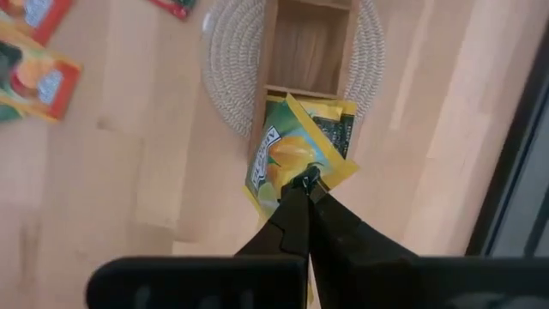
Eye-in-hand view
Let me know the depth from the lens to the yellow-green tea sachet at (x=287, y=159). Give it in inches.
4.6 inches

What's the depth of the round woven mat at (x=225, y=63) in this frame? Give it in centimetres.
28.8 centimetres

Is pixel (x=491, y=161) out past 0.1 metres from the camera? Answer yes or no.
yes

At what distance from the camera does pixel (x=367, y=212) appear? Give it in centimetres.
34.9 centimetres

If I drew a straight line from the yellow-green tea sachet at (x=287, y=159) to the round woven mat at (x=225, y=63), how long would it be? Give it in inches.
8.0 inches

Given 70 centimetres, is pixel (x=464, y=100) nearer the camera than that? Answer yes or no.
yes

